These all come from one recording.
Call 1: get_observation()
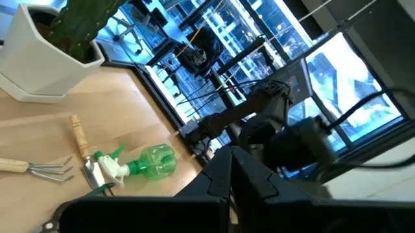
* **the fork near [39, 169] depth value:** 338 millimetres
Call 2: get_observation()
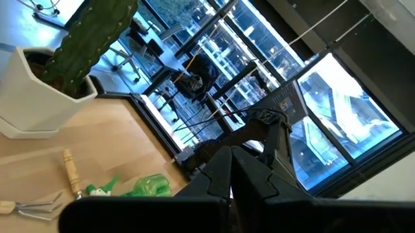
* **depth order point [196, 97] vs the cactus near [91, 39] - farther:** point [196, 97]
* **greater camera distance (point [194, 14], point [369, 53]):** point [194, 14]
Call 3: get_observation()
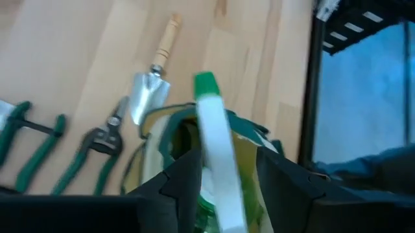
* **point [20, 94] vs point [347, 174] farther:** point [347, 174]
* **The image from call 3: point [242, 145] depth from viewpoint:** 171 millimetres
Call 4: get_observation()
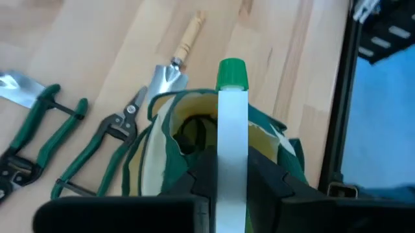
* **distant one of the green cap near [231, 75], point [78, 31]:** point [78, 31]
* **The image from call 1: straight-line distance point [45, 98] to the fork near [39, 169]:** 148 millimetres
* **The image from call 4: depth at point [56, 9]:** 283 millimetres
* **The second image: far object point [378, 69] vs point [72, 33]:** point [378, 69]
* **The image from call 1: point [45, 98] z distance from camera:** 408 millimetres
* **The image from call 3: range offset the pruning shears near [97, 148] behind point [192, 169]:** 172 millimetres
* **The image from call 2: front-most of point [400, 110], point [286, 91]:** point [286, 91]
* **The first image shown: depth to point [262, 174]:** 73 millimetres
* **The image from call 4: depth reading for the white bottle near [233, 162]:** 93 millimetres
